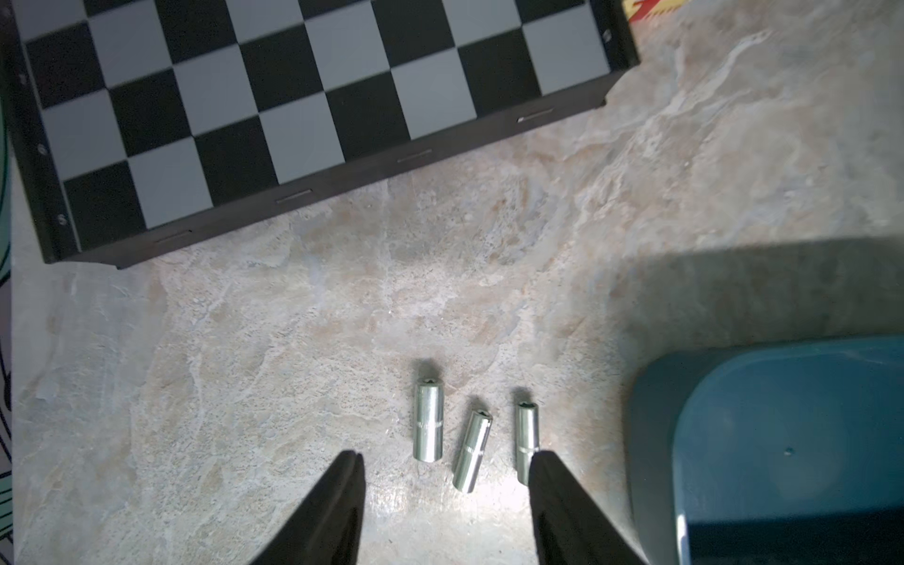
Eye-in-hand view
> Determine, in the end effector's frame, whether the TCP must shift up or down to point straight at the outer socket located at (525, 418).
down
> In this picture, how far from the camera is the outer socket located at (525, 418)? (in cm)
approx. 20.6 cm
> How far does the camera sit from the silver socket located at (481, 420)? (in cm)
approx. 20.7 cm
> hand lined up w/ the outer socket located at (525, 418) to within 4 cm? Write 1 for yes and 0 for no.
0
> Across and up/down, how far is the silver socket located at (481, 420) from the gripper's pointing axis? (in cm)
2.3 cm right, 7.8 cm down
